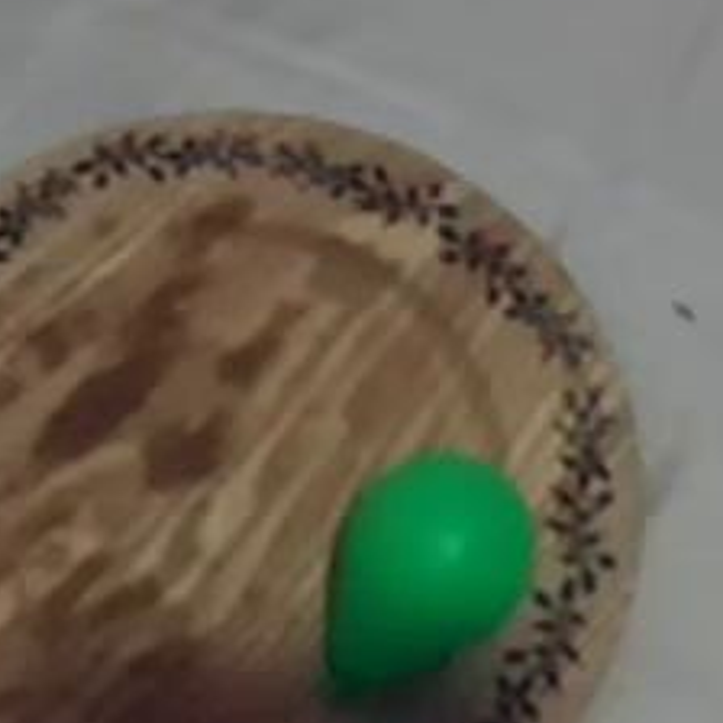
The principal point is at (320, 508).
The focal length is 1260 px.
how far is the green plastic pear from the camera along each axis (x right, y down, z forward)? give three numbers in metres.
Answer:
(0.033, 0.016, 0.380)
